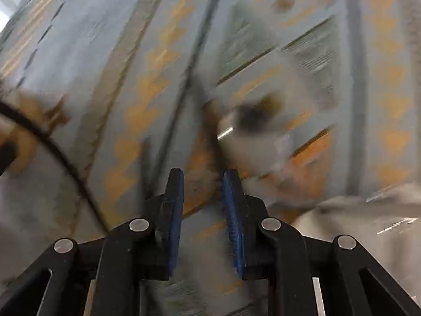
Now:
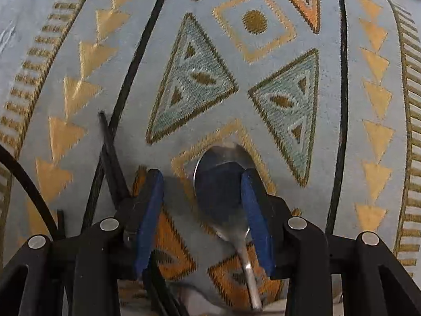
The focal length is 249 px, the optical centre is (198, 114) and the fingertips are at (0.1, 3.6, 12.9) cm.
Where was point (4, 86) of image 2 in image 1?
[99, 61]
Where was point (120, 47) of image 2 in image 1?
[190, 28]
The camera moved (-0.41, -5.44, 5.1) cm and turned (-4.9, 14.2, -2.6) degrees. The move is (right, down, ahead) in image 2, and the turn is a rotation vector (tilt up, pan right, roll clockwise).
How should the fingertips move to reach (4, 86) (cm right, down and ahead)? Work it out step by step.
Match in image 1: (99, 61)
Lens distortion: large, but it mostly cancels out here
Corrected for the turn = (99, 61) rotated by (4.9, -14.2, 2.6) degrees = (18, 22)
Shift in y = 22 − 86 = -64 px
Pixels from centre = 22 − 114 = -92 px
Depth = (focal length × move down − pixels from centre × move ahead) ÷ shift = (249 × (-5.44) − (-92) × 5.1) ÷ (-64) = (-1354.56 − (-469.2)) ÷ (-64) = -885.36 ÷ (-64) = 13.8 cm
Right of the camera ≈ -13.9 cm
Down from the camera ≈ -2.0 cm
From the fingertips = (right, down, depth) − fingertips = (-13.9, -2.0, 13.8) − (0.1, 3.6, 12.9) = (-14.0, -5.6, 0.9) cm
Is that point where the fingertips would close? no
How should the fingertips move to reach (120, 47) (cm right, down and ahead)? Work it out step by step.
Match in image 1: (190, 28)
Lens distortion: small
Corrected for the turn = (190, 28) rotated by (4.9, -14.2, 2.6) degrees = (130, -2)
Shift in y = -2 − 47 = -49 px
Pixels from centre = -2 − 114 = -116 px
Depth = (focal length × move down − pixels from centre × move ahead) ÷ shift = (249 × (-5.44) − (-116) × 5.1) ÷ (-49) = (-1354.56 − (-591.6)) ÷ (-49) = -762.96 ÷ (-49) = 15.6 cm
Right of the camera ≈ -5.2 cm
Down from the camera ≈ -4.5 cm
From the fingertips = (right, down, depth) − fingertips = (-5.2, -4.5, 15.6) − (0.1, 3.6, 12.9) = (-5.3, -8.1, 2.7) cm
Is that point where the fingertips would close? no
